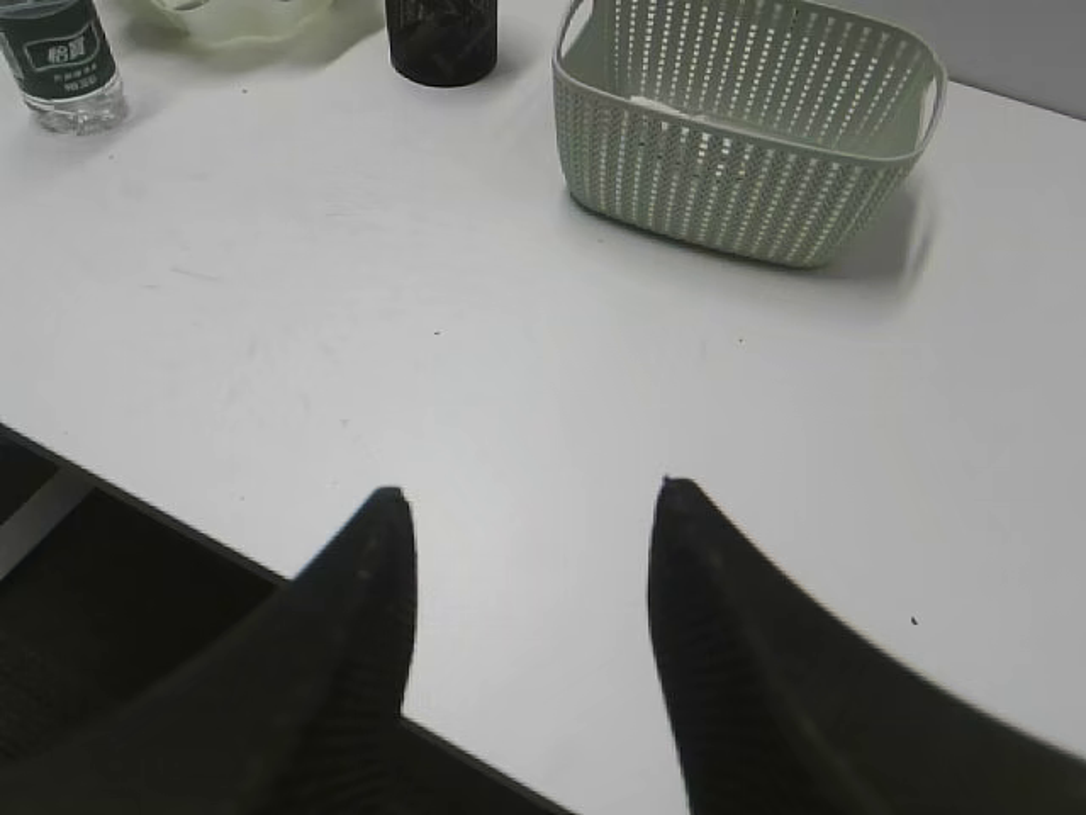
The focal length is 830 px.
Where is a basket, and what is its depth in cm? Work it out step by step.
Position in the image: (759, 145)
Endpoints: (553, 73), (913, 163)
Apparent size = sqrt((913 - 553)^2 + (163 - 73)^2) = 371 px
Physical size: about 19.0 cm
Depth = focal length * physical size / apparent size = 830 * 19.0 / 371 = 42.5 cm
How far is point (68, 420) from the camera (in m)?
0.401
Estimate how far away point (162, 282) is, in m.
0.459
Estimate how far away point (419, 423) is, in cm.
40.9
